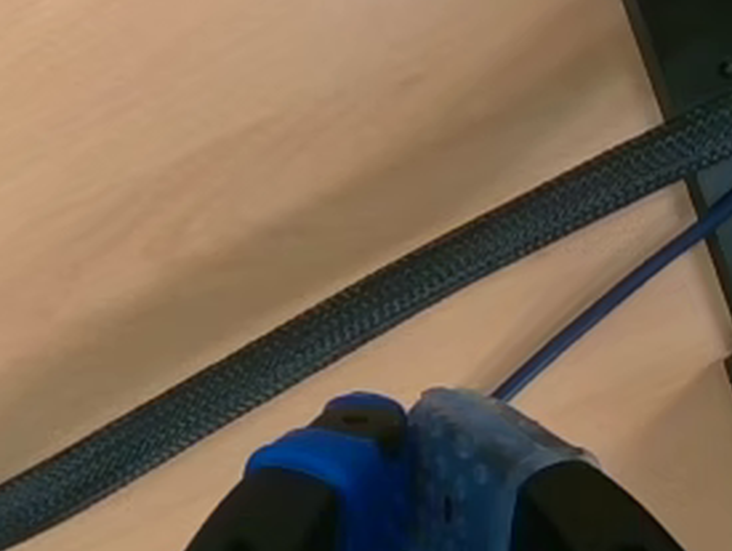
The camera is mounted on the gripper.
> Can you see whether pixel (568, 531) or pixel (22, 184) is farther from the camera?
pixel (22, 184)
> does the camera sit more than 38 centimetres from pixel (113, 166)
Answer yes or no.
no
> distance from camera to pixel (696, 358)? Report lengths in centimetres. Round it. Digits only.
33
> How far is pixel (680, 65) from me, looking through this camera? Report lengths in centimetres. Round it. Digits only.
32
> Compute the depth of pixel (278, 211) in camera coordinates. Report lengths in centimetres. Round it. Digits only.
31
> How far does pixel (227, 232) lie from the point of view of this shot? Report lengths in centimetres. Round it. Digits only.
30
